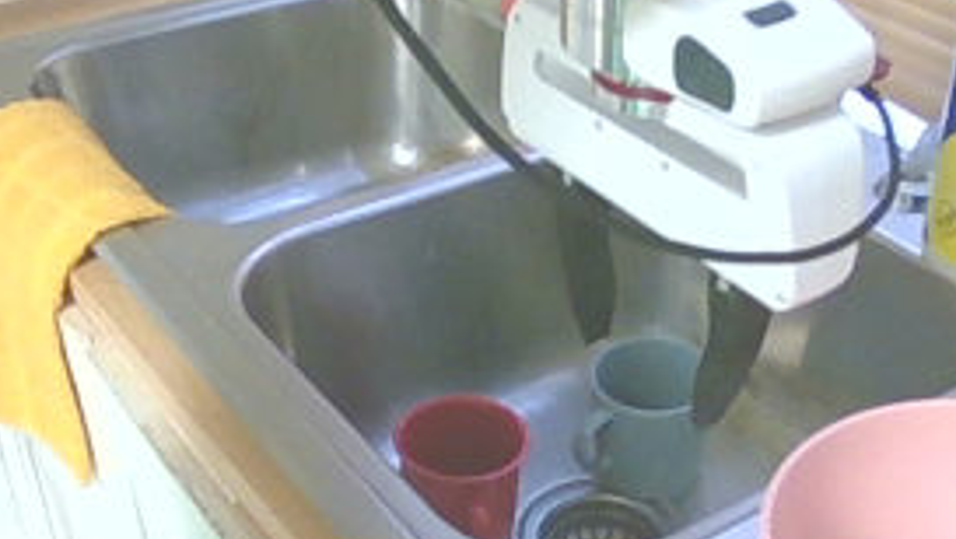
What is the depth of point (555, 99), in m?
0.622
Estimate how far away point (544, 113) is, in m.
0.634
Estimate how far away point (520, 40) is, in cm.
62.8
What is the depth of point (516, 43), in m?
0.631
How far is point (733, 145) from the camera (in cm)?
52.4
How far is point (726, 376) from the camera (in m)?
0.613
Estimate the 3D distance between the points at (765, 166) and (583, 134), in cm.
12.7
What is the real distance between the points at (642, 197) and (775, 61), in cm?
11.1
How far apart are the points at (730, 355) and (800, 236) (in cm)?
9.7
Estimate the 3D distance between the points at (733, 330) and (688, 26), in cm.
14.1
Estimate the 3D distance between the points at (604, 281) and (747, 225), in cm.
14.5
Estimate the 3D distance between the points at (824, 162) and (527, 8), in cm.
17.3
